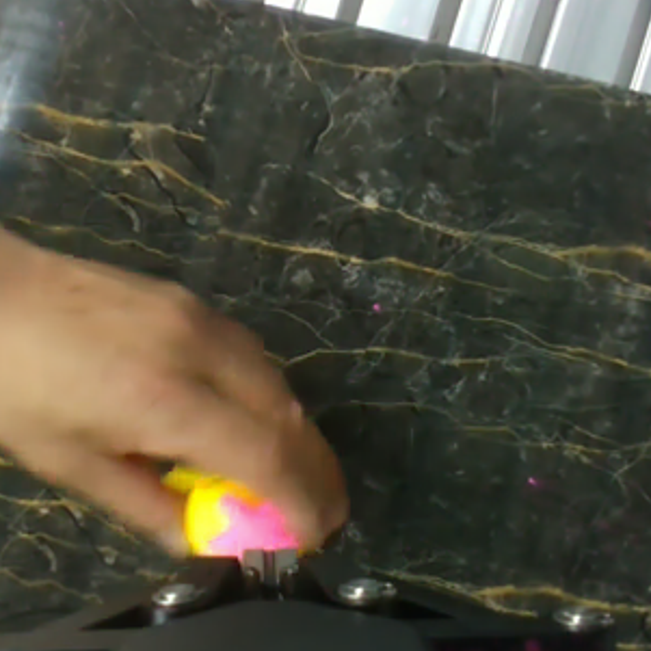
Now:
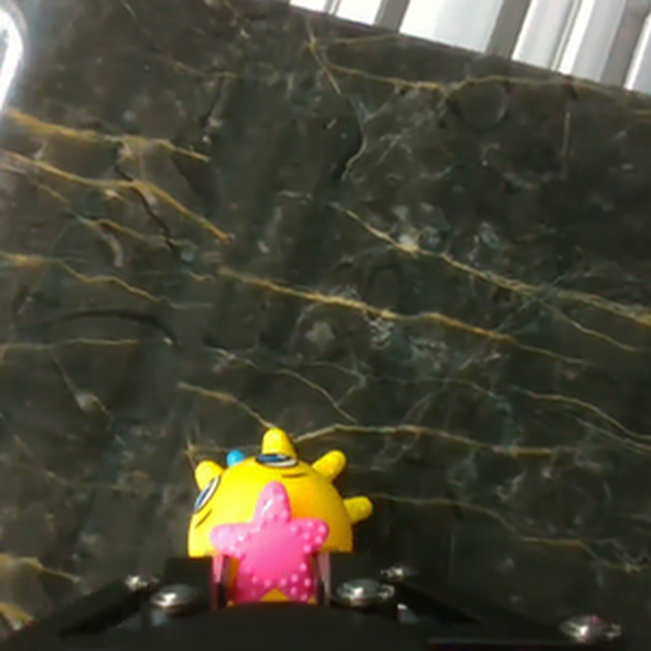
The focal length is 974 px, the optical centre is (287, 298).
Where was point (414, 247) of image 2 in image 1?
[375, 205]
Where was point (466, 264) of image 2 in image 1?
[416, 217]
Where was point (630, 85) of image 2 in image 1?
[545, 61]
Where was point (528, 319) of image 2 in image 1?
[466, 258]
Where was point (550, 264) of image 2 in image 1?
[482, 215]
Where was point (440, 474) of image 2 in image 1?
[400, 383]
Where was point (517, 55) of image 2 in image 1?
[454, 40]
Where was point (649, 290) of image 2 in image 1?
[561, 232]
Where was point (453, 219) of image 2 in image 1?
[405, 181]
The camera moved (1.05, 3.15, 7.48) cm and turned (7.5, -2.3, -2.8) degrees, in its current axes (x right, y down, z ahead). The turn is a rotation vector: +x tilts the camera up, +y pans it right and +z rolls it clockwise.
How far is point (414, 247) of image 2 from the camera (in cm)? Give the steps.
In image 1: (375, 205)
Lens distortion: small
With the camera's turn undone = (375, 205) rotated by (-7.5, 2.3, 2.8) degrees = (416, 338)
Parallax in y = 338 - 247 = 91 px
Pixels from centre = 338 - 298 = 40 px
Depth = (focal length * move down - pixels from centre * move ahead) / parallax = (974 * 3.15 - 40 * 7.48) / 91 = (3068.1 - 299.2) / 91 = 2768.9 / 91 = 30.4 cm
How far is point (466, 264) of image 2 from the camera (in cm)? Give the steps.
In image 1: (416, 217)
Lens distortion: small
With the camera's turn undone = (416, 217) rotated by (-7.5, 2.3, 2.8) degrees = (456, 352)
Parallax in y = 352 - 264 = 88 px
Pixels from centre = 352 - 298 = 54 px
Depth = (focal length * move down - pixels from centre * move ahead) / parallax = (974 * 3.15 - 54 * 7.48) / 88 = (3068.1 - 403.92) / 88 = 2664.18 / 88 = 30.3 cm
